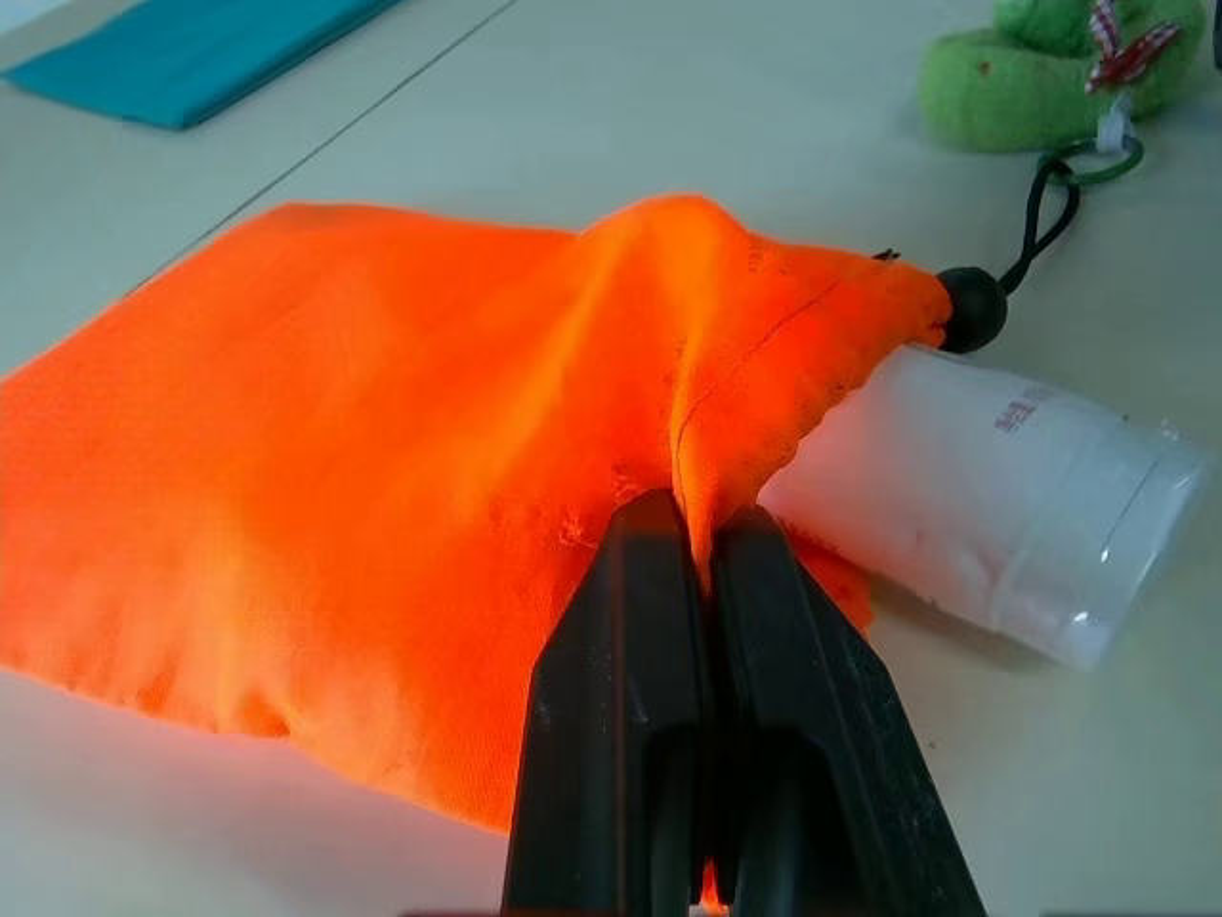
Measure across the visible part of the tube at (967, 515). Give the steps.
Actual size ≈ 3.8 cm
Opposite edges: (922, 599), (1040, 382)
Apparent size = sqrt((1040 - 922)^2 + (599 - 382)^2) = 247 px
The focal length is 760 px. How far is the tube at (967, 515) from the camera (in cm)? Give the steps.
Distance = focal length * actual size / apparent size = 760 * 3.8 / 247 = 11.7 cm
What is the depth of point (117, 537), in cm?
13.0
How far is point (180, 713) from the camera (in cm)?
11.8
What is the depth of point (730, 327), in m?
0.099
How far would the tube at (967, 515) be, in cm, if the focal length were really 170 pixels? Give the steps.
Distance = focal length * actual size / apparent size = 170 * 3.8 / 247 = 2.6 cm
